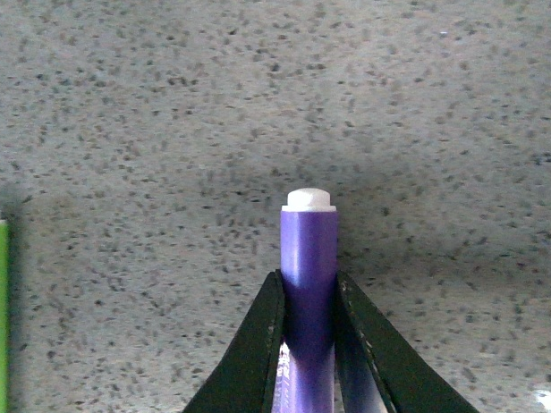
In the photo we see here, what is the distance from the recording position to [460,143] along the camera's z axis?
101 mm

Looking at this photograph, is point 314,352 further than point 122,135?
No

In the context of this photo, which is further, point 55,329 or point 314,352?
point 55,329

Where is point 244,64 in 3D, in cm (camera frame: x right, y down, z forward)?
(-1.0, -4.4, 11.1)

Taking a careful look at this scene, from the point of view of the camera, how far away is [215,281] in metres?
0.110

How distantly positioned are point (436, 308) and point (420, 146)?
46 millimetres

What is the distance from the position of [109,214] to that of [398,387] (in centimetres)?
9.9

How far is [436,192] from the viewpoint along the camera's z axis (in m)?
0.101

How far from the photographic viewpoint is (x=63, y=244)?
0.119 meters

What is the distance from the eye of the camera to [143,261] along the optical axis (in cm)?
11.4

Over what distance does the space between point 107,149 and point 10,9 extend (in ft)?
0.211

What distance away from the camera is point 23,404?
12.0cm

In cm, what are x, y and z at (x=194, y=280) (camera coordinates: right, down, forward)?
(-2.5, 2.3, 11.1)

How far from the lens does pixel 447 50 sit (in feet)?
0.334

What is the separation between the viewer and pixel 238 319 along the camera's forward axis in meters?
0.109

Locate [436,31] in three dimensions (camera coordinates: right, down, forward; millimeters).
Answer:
(46, -50, 103)

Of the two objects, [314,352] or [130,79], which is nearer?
[314,352]

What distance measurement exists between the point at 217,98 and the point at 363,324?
78 mm

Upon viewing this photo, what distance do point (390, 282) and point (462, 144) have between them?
0.044m

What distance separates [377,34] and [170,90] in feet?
0.215

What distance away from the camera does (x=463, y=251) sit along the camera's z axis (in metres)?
0.100
